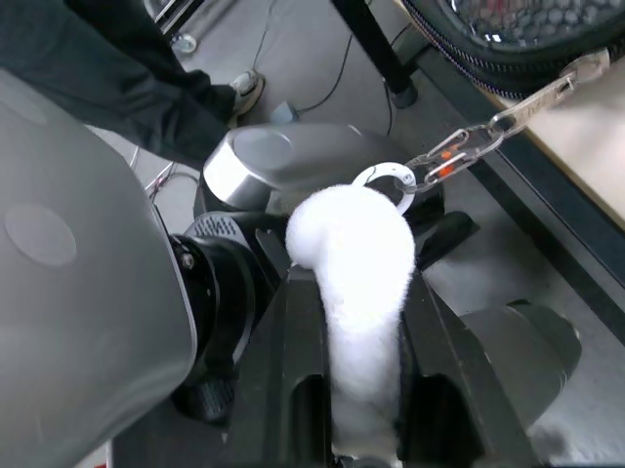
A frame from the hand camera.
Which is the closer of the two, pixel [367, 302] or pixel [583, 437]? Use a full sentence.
In this photo, of pixel [367, 302] and pixel [583, 437], the one closer to the camera is pixel [367, 302].
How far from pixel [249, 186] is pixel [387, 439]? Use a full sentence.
The estimated distance from pixel [249, 186] to pixel [387, 439] is 27.1 centimeters.
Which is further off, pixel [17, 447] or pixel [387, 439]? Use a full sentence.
Comparing pixel [17, 447] with pixel [387, 439], the object at greater depth is pixel [17, 447].
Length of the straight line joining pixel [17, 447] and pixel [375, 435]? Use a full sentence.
The segment joining pixel [17, 447] and pixel [375, 435] has a length of 9.5 centimeters.
